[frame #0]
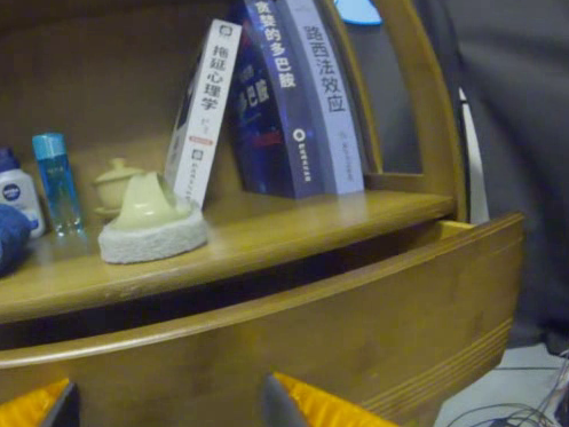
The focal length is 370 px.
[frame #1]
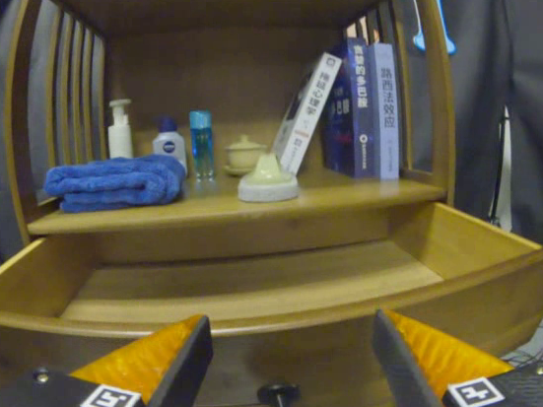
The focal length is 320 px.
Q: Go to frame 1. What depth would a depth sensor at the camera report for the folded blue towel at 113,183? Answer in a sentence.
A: The photo places the folded blue towel at 113,183 at a depth of 36.3 cm.
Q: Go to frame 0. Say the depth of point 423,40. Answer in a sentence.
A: The camera is separated from point 423,40 by 26.4 cm.
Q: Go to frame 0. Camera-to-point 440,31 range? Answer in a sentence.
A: Judging by eye, point 440,31 is 86.5 cm from the camera.
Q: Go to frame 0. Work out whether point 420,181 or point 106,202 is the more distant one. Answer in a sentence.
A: Looking at point 420,181 and point 106,202, the one further back is point 106,202.
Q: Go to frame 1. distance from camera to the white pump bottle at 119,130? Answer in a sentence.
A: The distance from the camera to the white pump bottle at 119,130 is 54.7 cm.
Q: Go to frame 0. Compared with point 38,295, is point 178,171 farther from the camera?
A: Yep.
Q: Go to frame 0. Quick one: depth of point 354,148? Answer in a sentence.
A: Point 354,148 has a depth from the camera of 37.8 cm.
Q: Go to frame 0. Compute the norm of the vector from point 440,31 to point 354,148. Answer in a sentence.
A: The direct distance between point 440,31 and point 354,148 works out to 80.8 cm.
